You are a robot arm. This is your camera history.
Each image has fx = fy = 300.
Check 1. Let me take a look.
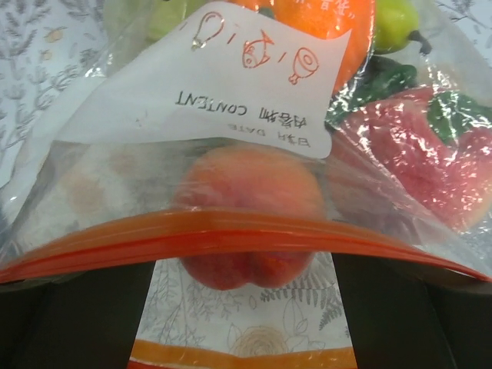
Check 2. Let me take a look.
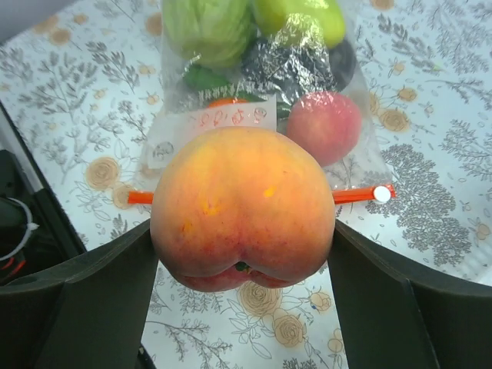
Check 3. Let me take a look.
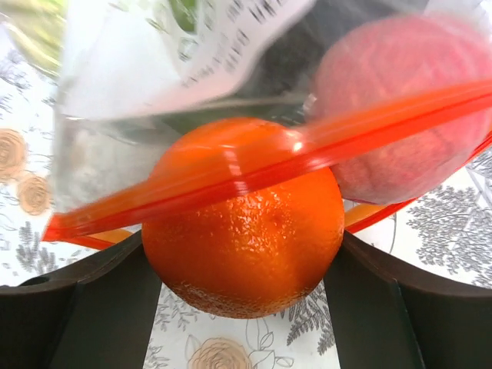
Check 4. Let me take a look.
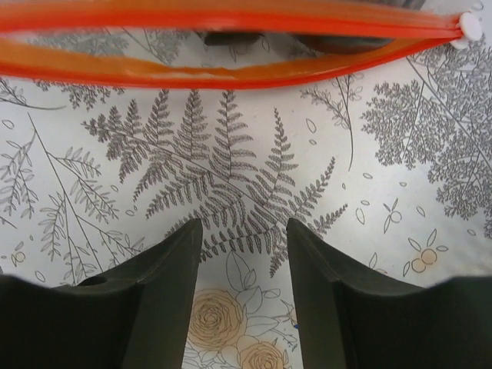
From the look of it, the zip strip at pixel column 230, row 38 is 16.4 centimetres from the camera.
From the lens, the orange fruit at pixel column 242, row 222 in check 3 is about 9.0 centimetres away.
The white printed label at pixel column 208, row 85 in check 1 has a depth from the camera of 10.5 centimetres.
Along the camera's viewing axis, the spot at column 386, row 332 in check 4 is 5.1 centimetres out.
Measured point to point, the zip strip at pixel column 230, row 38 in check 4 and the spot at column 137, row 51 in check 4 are 5.3 centimetres apart.
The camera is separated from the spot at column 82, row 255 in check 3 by 20.5 centimetres.
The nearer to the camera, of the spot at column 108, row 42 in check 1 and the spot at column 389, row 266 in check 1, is the spot at column 389, row 266 in check 1.
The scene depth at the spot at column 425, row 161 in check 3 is 10.1 centimetres.
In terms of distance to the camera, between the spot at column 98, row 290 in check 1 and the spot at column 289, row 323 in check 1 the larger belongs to the spot at column 289, row 323 in check 1.
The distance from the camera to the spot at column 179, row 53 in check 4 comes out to 16.9 centimetres.
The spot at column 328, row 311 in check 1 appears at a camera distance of 21.0 centimetres.
